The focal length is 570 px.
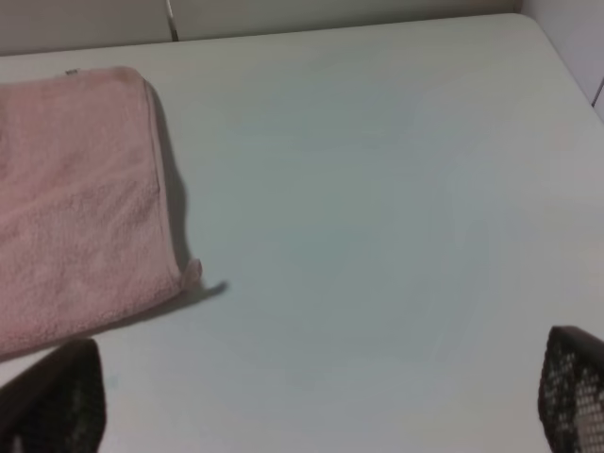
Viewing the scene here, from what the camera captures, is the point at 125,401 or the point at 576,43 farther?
the point at 576,43

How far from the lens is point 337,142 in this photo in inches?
21.01

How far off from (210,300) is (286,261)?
65 millimetres

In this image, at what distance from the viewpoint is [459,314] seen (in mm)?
418

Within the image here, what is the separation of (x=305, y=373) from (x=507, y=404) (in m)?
0.133

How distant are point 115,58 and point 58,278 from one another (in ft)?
0.941

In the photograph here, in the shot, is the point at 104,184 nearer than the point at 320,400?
No

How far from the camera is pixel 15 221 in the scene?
473mm

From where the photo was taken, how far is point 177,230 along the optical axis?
1.553ft

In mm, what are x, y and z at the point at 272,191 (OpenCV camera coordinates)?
(-28, -31, 498)

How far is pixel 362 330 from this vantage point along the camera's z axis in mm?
411

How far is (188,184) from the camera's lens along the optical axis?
0.505 metres

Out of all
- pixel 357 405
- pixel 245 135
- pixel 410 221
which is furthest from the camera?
pixel 245 135

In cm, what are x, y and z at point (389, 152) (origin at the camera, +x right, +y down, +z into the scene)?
(7.7, -6.8, 52.4)

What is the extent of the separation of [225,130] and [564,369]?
0.476 metres

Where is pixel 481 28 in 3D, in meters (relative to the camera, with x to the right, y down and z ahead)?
(0.197, -0.220, 0.645)

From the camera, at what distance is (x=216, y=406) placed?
1.244ft

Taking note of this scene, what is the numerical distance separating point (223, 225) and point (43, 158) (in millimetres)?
178

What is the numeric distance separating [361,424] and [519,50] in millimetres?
442

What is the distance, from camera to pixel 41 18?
0.589m

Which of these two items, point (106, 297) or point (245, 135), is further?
point (245, 135)

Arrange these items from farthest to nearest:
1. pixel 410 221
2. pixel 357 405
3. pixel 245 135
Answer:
pixel 245 135, pixel 410 221, pixel 357 405

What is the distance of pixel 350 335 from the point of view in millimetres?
409
